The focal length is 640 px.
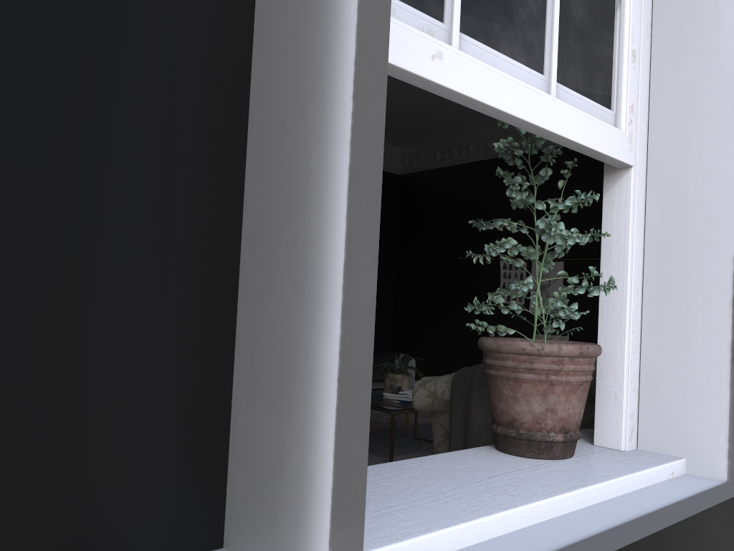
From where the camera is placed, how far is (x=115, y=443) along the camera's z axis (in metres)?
0.94

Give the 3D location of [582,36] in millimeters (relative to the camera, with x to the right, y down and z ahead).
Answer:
(642, -751, 1895)

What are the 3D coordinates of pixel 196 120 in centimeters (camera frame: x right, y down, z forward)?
(-27, -27, 102)

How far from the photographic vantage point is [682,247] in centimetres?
203

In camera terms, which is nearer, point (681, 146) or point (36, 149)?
point (36, 149)

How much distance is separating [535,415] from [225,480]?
1.07 m

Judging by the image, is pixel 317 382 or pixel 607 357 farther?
pixel 607 357

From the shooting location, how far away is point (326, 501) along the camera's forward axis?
873 millimetres

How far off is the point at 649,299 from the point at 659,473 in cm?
57

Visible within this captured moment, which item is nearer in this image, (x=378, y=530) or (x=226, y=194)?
(x=226, y=194)

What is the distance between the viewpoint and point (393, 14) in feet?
4.46

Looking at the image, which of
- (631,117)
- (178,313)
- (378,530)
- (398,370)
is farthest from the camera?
(398,370)

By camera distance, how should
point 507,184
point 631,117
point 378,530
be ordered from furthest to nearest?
1. point 631,117
2. point 507,184
3. point 378,530

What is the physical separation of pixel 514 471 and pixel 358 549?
98 cm

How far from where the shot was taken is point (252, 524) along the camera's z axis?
1.00 metres

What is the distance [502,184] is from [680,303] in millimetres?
6817

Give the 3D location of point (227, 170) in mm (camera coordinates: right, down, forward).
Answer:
(-233, -197, 1061)

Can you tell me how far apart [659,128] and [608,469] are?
1130 millimetres

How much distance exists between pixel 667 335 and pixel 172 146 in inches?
66.8

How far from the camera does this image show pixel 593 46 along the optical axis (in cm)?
194

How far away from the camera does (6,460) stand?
84 cm

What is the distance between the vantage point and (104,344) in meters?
0.93

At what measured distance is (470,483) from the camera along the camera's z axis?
5.09 feet
